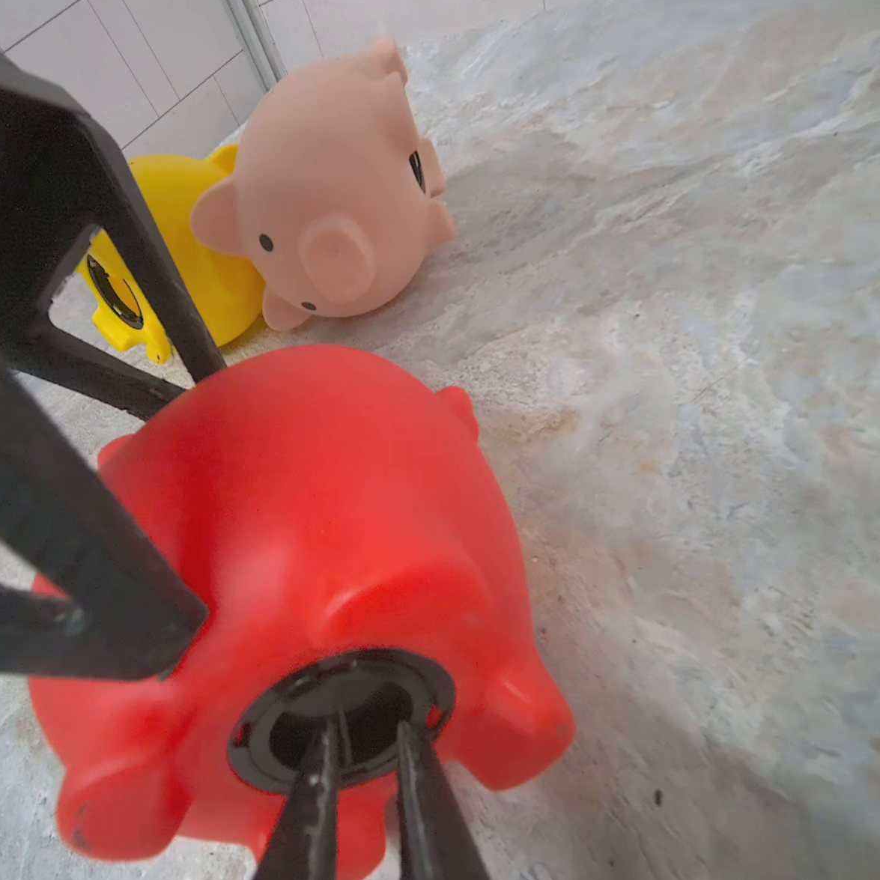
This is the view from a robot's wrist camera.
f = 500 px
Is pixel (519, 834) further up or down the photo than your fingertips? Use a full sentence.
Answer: In the photo, pixel (519, 834) appears further down.
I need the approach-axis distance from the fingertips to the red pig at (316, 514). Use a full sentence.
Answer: The forward offset of the red pig at (316, 514) from the gripper's fingertips along the tool axis is 1.1 centimetres.
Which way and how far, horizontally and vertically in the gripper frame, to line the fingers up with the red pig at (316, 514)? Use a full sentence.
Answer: The gripper should go 0.9 centimetres to the left and 4.1 centimetres up.
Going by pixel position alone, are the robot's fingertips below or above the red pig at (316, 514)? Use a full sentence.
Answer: The robot's fingertips appear below the red pig at (316, 514) in the frame.
